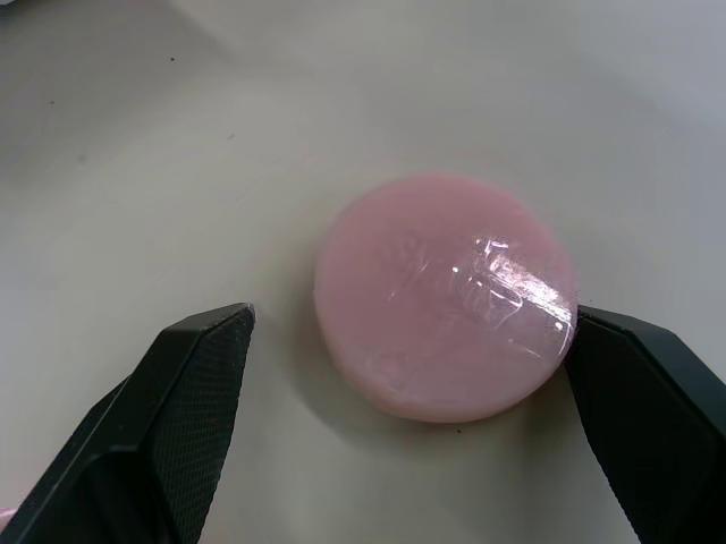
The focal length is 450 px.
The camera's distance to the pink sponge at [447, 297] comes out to 8.2 cm.
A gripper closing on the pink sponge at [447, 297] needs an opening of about 5.0 cm.
